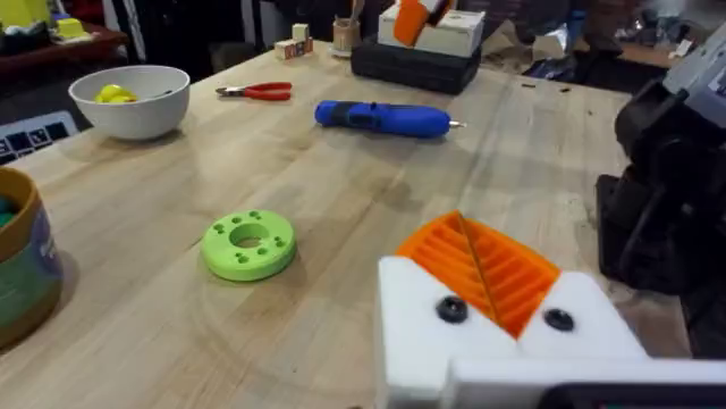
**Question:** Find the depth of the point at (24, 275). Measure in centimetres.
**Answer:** 30.4

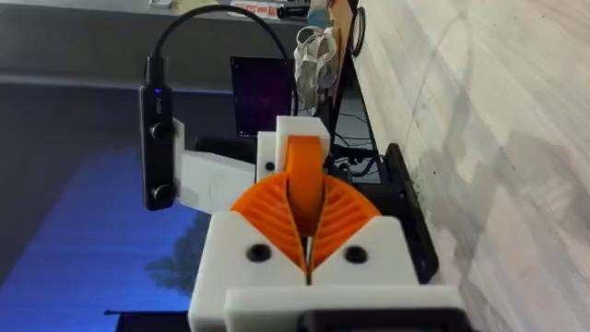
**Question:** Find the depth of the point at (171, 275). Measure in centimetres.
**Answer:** 199.8

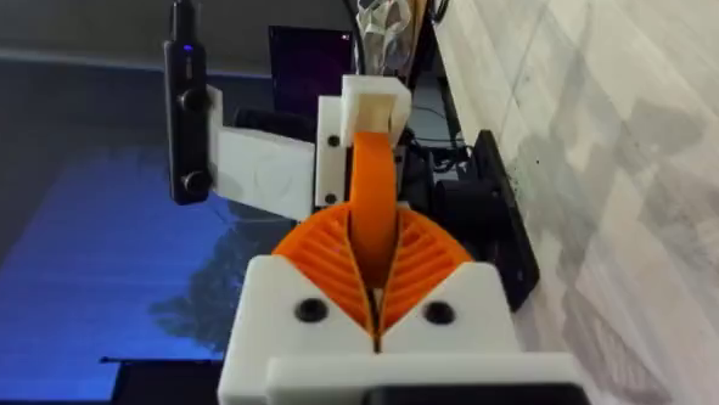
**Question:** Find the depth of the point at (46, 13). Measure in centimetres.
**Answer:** 251.1

